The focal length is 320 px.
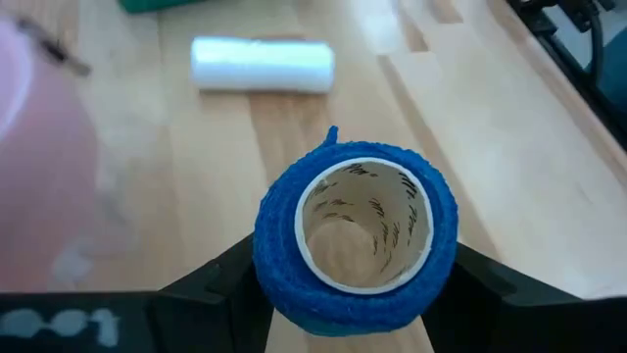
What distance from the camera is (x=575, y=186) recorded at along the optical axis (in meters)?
0.191

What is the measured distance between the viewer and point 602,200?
0.189 metres

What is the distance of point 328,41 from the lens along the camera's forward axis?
21.6 cm

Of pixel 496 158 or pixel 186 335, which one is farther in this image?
pixel 496 158

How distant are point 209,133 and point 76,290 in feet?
0.300

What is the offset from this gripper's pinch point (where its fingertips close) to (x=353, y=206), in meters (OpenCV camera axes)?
(0.002, -0.010, -0.006)

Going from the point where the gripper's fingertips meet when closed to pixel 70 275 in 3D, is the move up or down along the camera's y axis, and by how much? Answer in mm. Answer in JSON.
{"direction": "down", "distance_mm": 20}

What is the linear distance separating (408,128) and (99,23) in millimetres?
201

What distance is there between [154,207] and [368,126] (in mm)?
123

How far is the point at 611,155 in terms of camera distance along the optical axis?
0.208 meters

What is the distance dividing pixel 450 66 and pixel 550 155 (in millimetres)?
88

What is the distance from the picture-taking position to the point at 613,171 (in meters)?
0.202

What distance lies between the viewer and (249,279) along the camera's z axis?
0.219ft

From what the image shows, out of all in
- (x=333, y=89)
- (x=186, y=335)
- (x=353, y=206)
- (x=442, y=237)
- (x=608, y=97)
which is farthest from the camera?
(x=608, y=97)

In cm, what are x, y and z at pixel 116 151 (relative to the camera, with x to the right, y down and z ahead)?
(-10.0, -1.4, 15.7)

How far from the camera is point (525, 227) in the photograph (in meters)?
0.173

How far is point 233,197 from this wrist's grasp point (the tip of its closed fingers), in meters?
0.069

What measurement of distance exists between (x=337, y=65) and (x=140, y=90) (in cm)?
11.9

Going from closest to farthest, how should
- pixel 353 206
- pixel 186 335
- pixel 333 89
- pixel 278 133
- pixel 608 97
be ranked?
pixel 186 335, pixel 353 206, pixel 278 133, pixel 333 89, pixel 608 97

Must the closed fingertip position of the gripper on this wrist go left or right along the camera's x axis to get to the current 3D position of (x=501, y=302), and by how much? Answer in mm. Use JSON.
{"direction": "right", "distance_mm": 23}

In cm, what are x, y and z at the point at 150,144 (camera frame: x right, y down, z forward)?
(-8.5, -1.8, 16.2)

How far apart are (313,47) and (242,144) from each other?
0.227 feet

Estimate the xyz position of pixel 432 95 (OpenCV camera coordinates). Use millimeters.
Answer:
(77, -55, 207)

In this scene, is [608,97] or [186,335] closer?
[186,335]

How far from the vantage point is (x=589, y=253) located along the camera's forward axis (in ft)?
0.562

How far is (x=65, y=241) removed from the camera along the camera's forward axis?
135 mm

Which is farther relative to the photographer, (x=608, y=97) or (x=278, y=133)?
(x=608, y=97)
